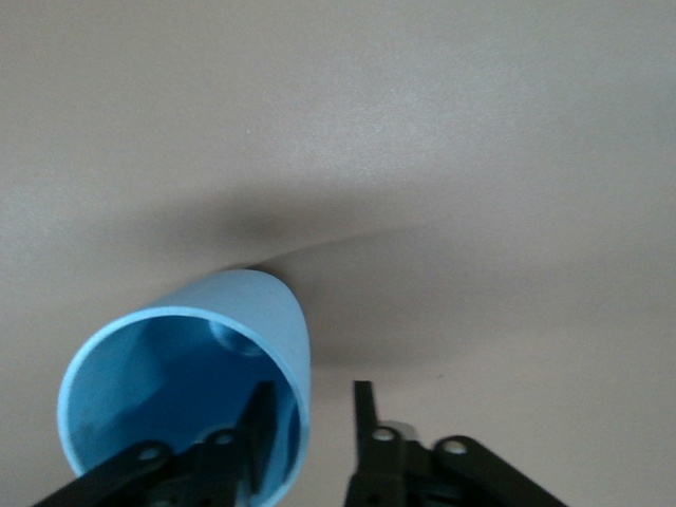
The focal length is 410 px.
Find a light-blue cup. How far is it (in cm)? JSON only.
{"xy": [170, 374], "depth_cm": 19.5}
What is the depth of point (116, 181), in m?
0.22
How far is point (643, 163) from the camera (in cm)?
21.4
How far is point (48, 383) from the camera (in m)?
0.24
